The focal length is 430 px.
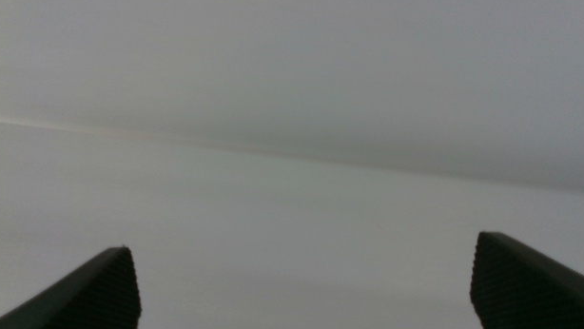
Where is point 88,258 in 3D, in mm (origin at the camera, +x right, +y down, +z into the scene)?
(-202, 93, 425)

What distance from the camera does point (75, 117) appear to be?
73.1 cm

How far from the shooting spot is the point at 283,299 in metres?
0.39

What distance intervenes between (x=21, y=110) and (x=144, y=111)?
22.8cm

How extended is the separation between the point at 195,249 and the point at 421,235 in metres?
0.25

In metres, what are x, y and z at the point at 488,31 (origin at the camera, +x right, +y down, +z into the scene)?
(0.252, -0.170, 0.561)

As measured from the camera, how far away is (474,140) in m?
0.63

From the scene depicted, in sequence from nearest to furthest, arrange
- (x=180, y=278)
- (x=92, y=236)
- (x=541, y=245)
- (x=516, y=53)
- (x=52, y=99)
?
(x=180, y=278) < (x=92, y=236) < (x=541, y=245) < (x=516, y=53) < (x=52, y=99)

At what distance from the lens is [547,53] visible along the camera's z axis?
1.838 feet

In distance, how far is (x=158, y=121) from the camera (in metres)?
0.71

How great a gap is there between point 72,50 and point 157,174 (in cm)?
27.3

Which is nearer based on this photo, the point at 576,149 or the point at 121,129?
the point at 576,149

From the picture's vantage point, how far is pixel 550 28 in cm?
54.5

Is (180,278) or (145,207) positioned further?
(145,207)

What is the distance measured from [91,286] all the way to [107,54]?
650 millimetres

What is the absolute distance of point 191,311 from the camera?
1.236 feet

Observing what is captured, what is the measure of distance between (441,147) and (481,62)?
133 mm

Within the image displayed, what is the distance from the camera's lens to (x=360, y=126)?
2.151ft

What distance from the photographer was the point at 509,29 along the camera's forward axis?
1.820ft

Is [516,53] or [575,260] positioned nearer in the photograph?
[575,260]

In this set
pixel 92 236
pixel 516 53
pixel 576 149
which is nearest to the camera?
pixel 92 236

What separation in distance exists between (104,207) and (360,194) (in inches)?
12.33

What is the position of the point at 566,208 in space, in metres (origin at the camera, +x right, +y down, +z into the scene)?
(0.346, 0.056, 0.551)
